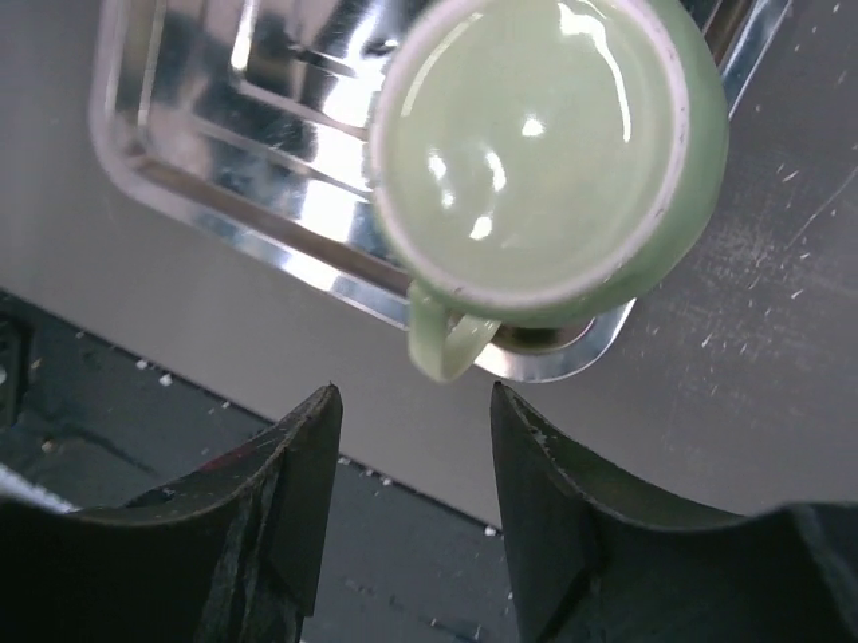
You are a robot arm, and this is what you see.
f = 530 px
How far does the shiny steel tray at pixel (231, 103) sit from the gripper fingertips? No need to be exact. 0.17 metres.
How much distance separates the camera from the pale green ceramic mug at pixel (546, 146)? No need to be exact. 0.11 metres.
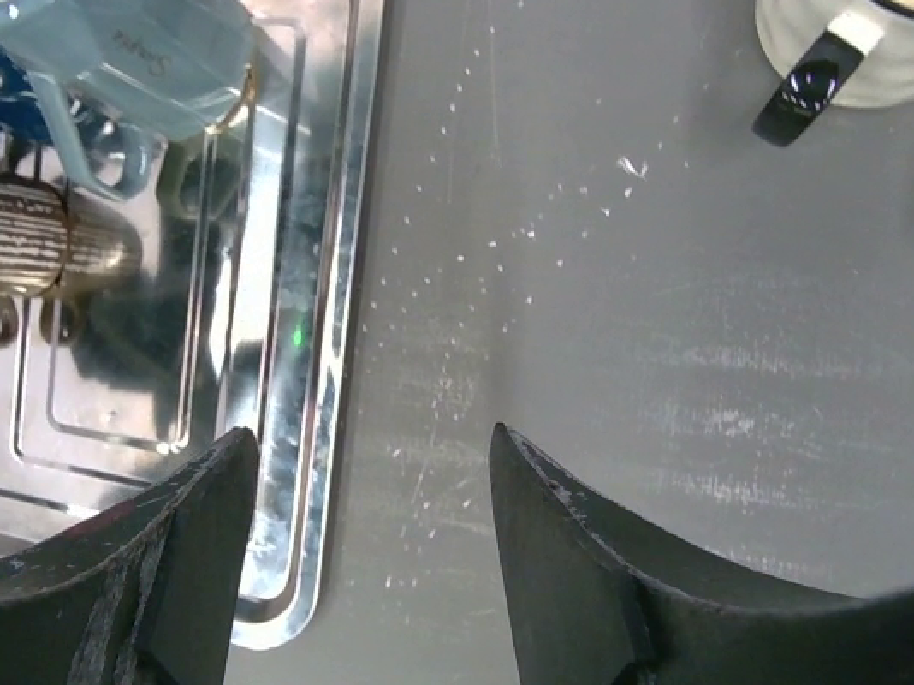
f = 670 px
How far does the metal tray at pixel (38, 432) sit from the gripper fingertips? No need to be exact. 0.30 metres.
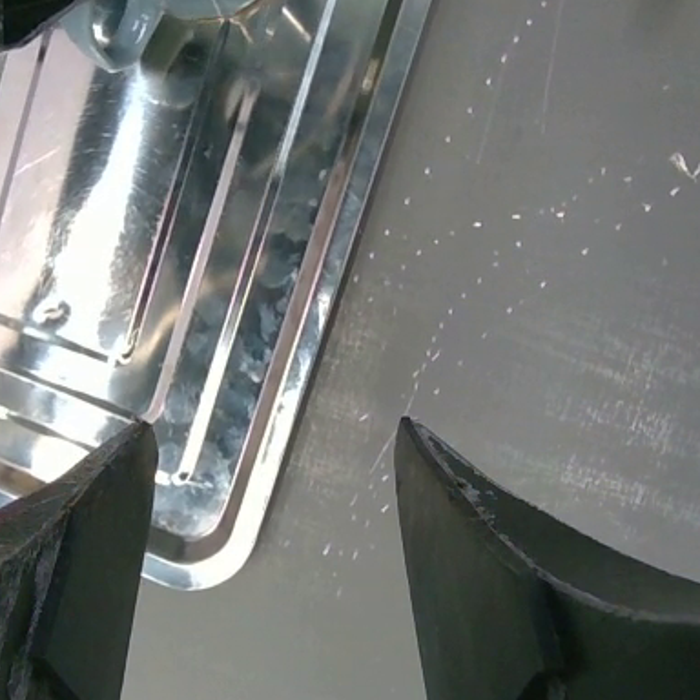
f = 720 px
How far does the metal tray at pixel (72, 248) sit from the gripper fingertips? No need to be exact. 0.23 metres.
